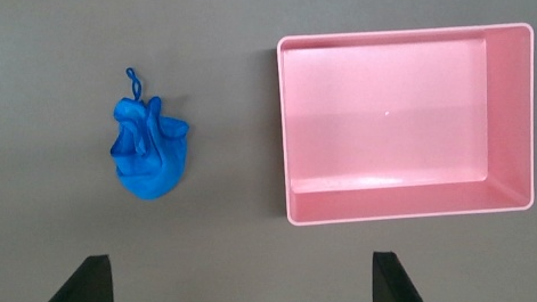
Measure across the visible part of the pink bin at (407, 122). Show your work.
Physical size ≈ 33.2 cm
Opposite edges: (283, 131), (531, 117)
Size in the image = sqrt((531 - 283)^2 + (131 - 117)^2) = 248 px
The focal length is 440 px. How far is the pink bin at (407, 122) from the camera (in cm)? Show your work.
Depth = focal length * physical size / size in the image = 440 * 33.2 / 248 = 58.9 cm
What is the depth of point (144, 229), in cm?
66.5
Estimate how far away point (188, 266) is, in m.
0.671
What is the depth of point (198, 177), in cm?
65.7
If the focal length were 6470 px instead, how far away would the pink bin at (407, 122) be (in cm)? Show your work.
Depth = focal length * physical size / size in the image = 6470 * 33.2 / 248 = 866.1 cm
